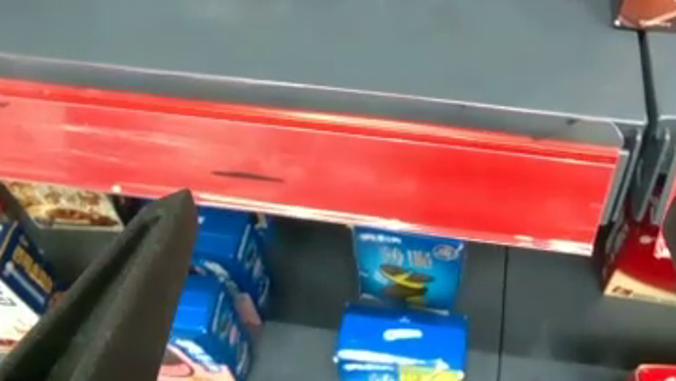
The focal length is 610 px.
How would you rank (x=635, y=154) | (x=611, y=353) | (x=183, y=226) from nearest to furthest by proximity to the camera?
1. (x=183, y=226)
2. (x=635, y=154)
3. (x=611, y=353)

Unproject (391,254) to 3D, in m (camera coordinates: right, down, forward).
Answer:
(0.049, 0.059, 0.547)

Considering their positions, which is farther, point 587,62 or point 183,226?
point 587,62

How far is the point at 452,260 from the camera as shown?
0.536 m

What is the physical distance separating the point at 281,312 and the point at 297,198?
1.383 ft

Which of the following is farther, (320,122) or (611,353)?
(611,353)

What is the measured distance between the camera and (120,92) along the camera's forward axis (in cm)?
23.8

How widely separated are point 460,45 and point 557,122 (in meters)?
0.049

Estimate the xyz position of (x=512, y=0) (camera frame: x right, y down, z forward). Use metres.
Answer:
(0.070, -0.076, 0.243)

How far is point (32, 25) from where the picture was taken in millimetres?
255

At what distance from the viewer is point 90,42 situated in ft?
0.807

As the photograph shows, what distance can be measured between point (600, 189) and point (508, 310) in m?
0.427

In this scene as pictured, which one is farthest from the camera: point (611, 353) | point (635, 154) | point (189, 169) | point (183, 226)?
point (611, 353)

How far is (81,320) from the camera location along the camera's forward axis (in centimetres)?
9.0

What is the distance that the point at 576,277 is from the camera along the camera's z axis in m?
0.623

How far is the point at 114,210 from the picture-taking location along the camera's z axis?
698mm

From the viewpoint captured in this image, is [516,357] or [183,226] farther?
[516,357]

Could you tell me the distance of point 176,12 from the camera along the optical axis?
0.834 feet

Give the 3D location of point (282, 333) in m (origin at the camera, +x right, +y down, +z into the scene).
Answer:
(-0.055, 0.148, 0.628)

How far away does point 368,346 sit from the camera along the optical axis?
48.3 centimetres

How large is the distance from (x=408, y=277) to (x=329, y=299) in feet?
0.377

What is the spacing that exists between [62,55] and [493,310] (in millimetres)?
488

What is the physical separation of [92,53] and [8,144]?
5.4 centimetres
